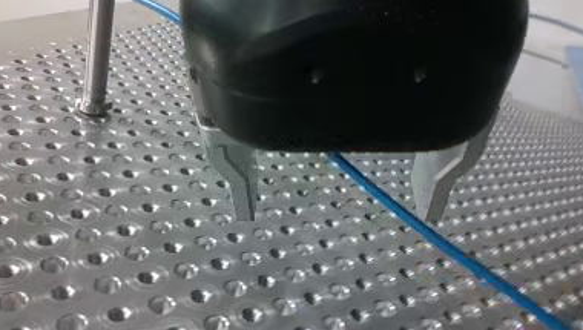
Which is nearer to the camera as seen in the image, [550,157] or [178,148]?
[178,148]

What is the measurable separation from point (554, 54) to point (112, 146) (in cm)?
108.8

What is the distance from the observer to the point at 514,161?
1.364ft

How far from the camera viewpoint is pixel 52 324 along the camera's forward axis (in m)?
0.143

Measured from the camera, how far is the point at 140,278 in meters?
0.169

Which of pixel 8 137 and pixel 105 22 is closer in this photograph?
pixel 8 137

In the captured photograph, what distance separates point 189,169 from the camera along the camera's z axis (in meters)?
0.247

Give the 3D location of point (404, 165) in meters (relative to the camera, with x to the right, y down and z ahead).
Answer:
(0.082, 0.000, 0.335)

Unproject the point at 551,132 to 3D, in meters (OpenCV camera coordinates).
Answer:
(0.314, -0.039, 0.560)

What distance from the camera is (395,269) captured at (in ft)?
0.716

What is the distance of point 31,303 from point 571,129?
654 millimetres

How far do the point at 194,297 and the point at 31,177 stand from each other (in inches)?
3.72

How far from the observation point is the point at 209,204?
22.6 cm

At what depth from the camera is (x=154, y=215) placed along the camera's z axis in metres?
0.204

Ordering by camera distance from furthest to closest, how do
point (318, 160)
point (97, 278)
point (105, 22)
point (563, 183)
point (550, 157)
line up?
1. point (550, 157)
2. point (563, 183)
3. point (318, 160)
4. point (105, 22)
5. point (97, 278)

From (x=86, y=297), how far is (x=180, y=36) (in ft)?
1.177

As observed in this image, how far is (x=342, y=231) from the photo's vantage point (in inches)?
9.24

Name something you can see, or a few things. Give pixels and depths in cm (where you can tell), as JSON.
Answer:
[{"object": "thin blue cable", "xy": [451, 250]}, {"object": "upright steel post", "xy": [97, 49], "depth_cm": 25.4}]
